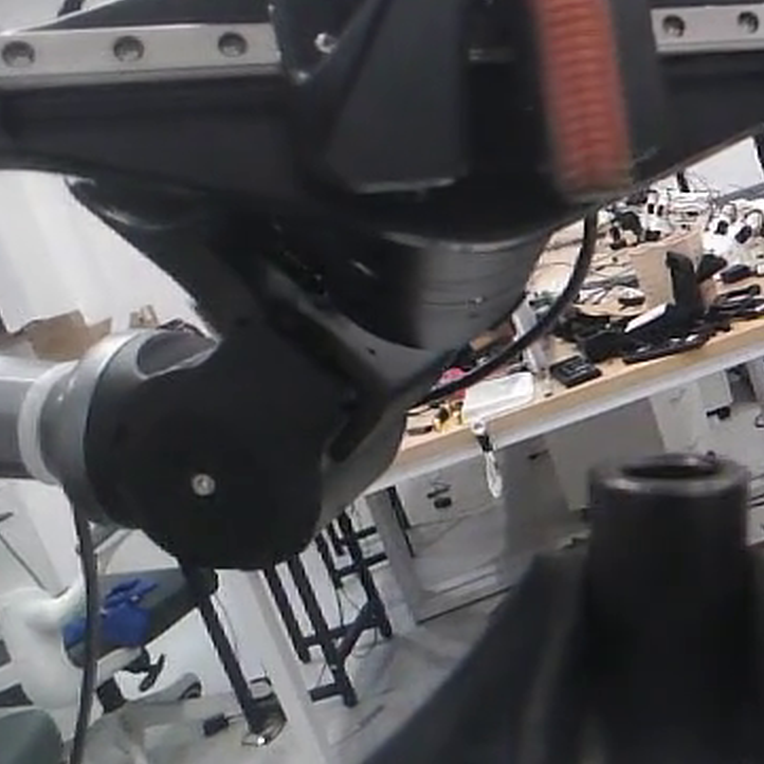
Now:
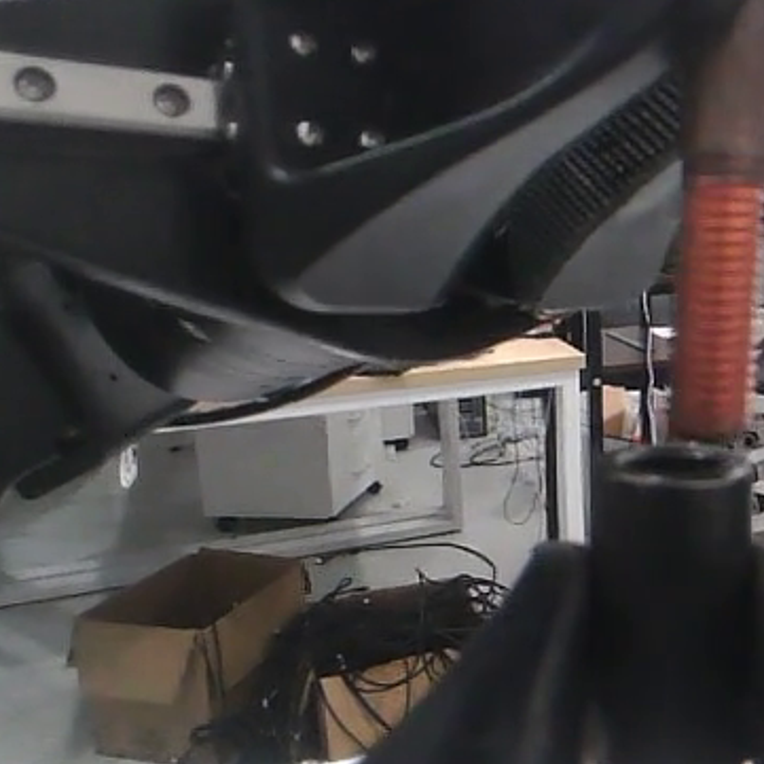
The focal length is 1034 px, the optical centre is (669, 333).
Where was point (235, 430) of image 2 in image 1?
[576, 428]
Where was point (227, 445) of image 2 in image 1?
[573, 443]
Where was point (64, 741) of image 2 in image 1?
hidden
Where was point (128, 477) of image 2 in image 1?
[495, 487]
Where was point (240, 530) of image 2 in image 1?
hidden
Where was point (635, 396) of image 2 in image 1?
out of view
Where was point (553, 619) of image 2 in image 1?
on the gripper
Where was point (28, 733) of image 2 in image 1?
hidden
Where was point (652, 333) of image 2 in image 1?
out of view
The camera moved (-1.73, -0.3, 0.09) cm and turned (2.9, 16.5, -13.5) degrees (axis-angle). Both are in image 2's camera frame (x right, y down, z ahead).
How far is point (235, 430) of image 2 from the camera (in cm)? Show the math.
Same point in image 1: (576, 428)
Lens distortion: small
Without the rotation = (576, 428) rotated by (-2.9, -16.5, 13.5) degrees = (232, 427)
Shift in x = 232 − 235 = -3 px, too small to triangulate
Depth ≈ 276.3 cm
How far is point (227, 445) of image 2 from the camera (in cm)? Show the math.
Same point in image 1: (573, 443)
Lens distortion: small
Without the rotation = (573, 443) rotated by (-2.9, -16.5, 13.5) degrees = (224, 442)
Shift in x = 224 − 227 = -3 px, too small to triangulate
Depth ≈ 278.0 cm
